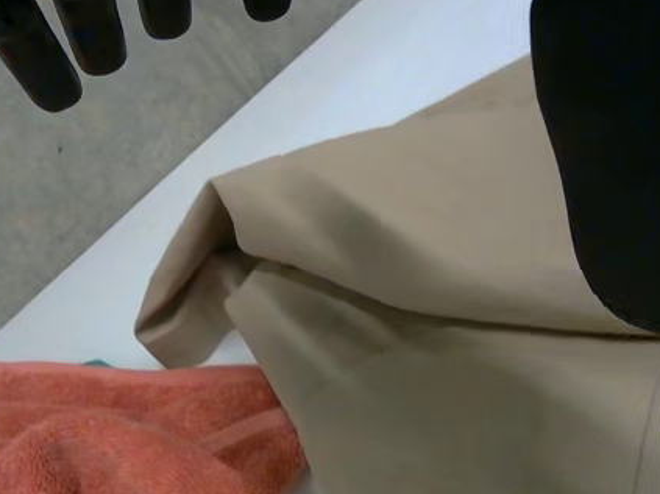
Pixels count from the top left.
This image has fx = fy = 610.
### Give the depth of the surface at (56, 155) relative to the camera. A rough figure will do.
63 cm

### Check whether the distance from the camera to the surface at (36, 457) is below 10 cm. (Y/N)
N

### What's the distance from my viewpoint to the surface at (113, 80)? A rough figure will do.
64 cm

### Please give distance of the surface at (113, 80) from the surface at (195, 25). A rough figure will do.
11 cm

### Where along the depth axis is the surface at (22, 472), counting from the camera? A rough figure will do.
24 cm

